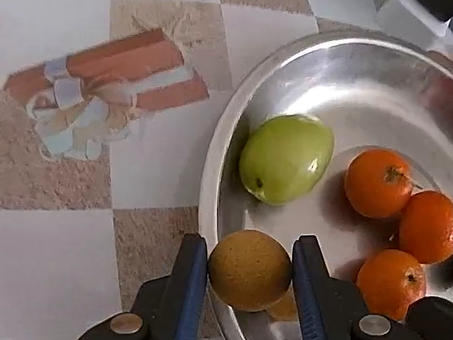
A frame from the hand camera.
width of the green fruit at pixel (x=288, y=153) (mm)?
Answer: 37
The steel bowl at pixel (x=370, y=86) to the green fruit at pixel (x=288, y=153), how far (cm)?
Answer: 10.0
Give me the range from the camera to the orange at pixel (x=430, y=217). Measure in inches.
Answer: 7.8
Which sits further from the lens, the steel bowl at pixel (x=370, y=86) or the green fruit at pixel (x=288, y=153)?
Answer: steel bowl
